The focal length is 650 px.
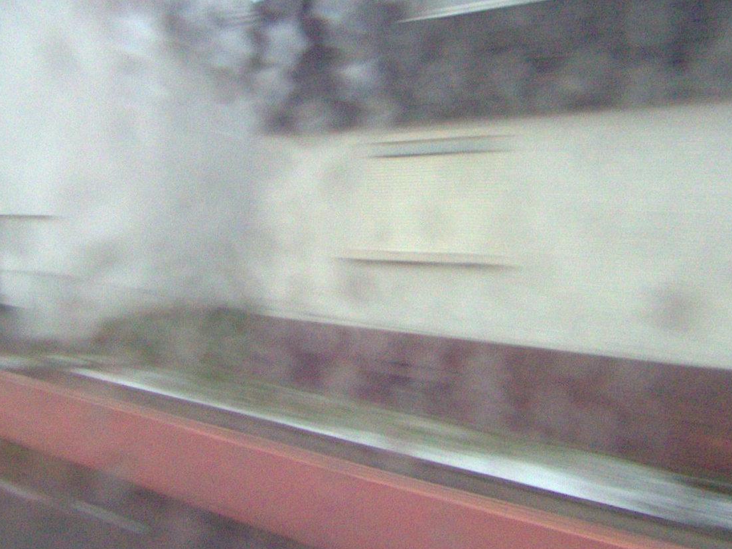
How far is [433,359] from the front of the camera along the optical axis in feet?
22.5

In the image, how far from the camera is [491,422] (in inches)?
255

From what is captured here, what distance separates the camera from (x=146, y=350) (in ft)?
26.4

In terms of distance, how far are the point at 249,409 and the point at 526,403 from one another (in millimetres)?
2642

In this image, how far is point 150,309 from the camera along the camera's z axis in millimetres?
9299

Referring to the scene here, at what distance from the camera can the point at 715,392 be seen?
230 inches

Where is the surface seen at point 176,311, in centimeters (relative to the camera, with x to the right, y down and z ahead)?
(-295, 55, 985)

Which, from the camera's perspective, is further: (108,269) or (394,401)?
(108,269)

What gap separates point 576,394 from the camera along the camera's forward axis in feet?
20.4

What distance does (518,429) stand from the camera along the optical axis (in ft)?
21.0

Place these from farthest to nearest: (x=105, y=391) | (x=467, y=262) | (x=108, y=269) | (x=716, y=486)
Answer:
(x=108, y=269) → (x=467, y=262) → (x=105, y=391) → (x=716, y=486)

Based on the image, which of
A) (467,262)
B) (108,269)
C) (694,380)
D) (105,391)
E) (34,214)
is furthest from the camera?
(108,269)

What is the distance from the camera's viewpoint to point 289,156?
25.8 feet

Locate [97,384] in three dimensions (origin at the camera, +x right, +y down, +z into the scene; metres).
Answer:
(-2.30, 0.91, 5.34)

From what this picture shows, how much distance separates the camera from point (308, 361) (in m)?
7.45

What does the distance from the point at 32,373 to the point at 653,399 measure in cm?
561

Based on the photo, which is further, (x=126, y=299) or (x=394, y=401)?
(x=126, y=299)

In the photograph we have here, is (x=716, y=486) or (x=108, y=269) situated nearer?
(x=716, y=486)

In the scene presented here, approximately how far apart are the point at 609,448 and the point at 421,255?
250 cm

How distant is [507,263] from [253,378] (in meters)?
2.85

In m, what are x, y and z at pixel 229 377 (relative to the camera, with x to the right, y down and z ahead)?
(-1.48, 1.08, 6.92)

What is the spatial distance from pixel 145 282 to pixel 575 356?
5892 mm

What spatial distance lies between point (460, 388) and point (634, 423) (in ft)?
5.04
